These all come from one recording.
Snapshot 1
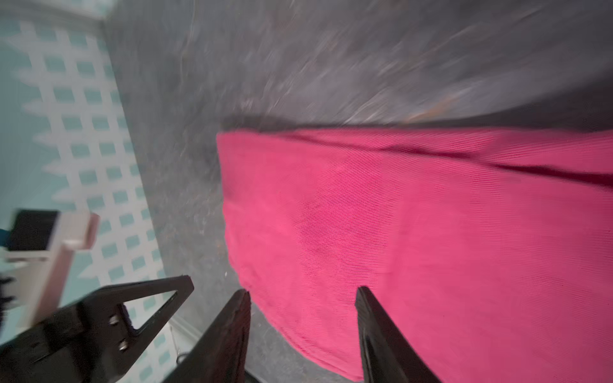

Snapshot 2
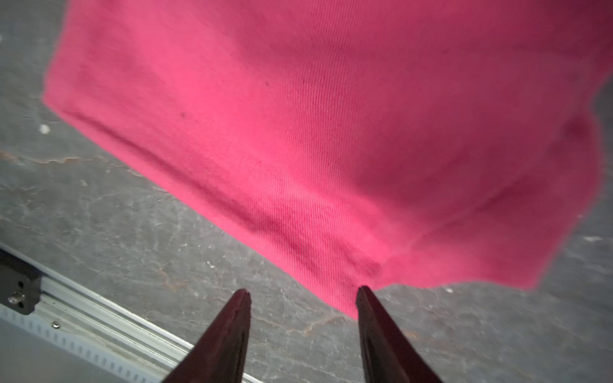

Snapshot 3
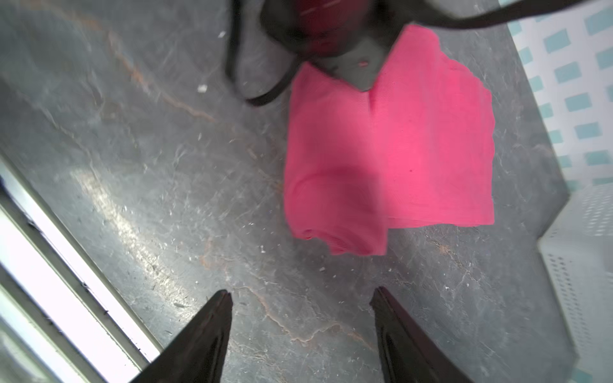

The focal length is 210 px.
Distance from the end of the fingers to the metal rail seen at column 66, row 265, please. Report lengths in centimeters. 21.1 cm.
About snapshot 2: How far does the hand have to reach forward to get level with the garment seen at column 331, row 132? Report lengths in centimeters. 6.4 cm.
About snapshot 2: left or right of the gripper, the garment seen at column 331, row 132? Right.
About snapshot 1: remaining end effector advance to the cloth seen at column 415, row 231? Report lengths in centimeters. 8.7 cm.
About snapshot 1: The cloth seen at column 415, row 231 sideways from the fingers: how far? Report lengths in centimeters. 9.5 cm to the right.
